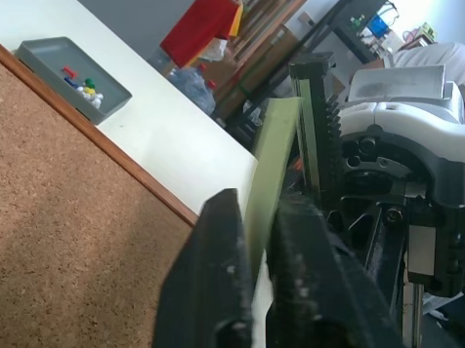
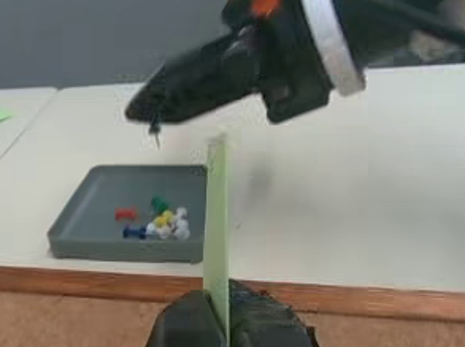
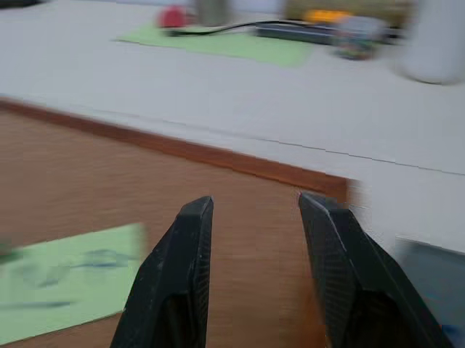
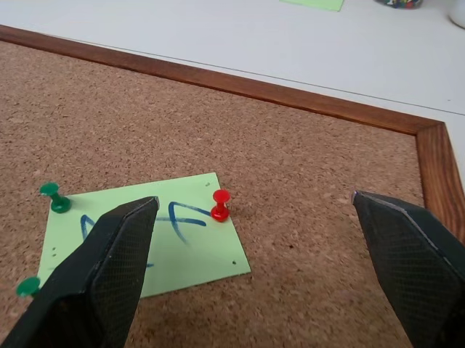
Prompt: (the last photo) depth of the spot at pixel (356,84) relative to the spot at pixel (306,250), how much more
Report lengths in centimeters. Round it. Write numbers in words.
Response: Ten centimetres

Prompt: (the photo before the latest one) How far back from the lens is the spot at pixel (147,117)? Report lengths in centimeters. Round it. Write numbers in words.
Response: Twenty-seven centimetres

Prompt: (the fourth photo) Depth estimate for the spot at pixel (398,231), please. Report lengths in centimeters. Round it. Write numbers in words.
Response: Eight centimetres

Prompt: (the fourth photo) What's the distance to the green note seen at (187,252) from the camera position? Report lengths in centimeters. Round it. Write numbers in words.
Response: Eleven centimetres

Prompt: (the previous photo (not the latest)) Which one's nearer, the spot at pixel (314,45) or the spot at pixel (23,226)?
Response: The spot at pixel (23,226)

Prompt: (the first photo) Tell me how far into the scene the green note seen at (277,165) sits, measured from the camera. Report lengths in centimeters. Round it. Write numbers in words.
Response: Nine centimetres

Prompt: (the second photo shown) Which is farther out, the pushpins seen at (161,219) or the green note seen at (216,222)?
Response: The pushpins

